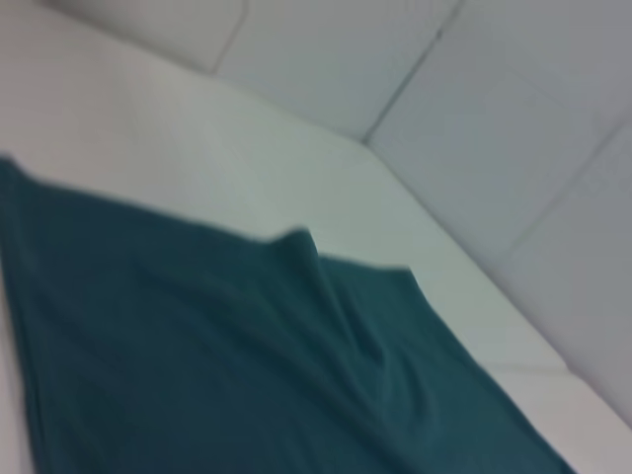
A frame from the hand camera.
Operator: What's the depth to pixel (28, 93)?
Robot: Roughly 22.7 inches from the viewpoint.
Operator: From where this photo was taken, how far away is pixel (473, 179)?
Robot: Maybe 42.0 inches.
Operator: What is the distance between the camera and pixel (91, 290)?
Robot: Its depth is about 16.0 inches.
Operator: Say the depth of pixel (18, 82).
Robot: Roughly 22.9 inches from the viewpoint.
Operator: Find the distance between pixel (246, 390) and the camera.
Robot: Roughly 16.4 inches.
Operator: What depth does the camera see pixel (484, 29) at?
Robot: 42.7 inches or so.
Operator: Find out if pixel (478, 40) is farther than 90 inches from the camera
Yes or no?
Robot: no
